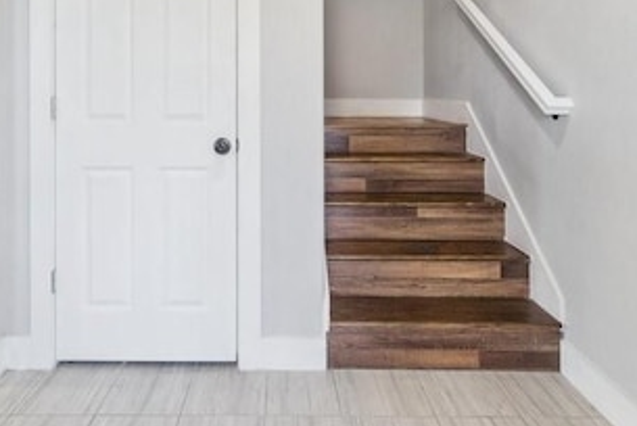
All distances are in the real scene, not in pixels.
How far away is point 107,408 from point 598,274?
1793 millimetres

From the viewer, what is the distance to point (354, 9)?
14.8 feet

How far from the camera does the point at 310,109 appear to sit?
8.17 feet

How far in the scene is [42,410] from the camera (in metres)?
2.20

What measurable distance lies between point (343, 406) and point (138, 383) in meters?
0.79

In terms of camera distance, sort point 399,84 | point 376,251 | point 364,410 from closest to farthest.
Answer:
point 364,410
point 376,251
point 399,84

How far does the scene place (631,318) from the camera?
7.07ft

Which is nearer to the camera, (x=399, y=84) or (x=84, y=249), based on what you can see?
(x=84, y=249)

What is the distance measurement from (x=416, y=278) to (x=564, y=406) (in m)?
0.76

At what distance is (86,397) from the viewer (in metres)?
2.31

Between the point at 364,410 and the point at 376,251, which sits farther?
the point at 376,251

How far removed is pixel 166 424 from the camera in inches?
84.3

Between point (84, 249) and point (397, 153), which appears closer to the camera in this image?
point (84, 249)

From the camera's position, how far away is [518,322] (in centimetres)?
264

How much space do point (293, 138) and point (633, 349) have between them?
1358 mm

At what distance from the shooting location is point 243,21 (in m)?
2.39

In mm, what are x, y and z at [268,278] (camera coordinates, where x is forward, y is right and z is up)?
(2576, -215, -257)

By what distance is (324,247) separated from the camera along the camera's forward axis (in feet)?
9.14

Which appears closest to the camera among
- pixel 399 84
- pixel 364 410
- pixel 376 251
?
pixel 364 410

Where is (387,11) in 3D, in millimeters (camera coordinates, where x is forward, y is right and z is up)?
(4529, 496, 1498)

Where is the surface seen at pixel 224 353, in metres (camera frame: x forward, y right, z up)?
(2.59, -0.39, -0.56)

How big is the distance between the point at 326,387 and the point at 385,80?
9.01ft

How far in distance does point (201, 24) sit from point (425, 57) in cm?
252
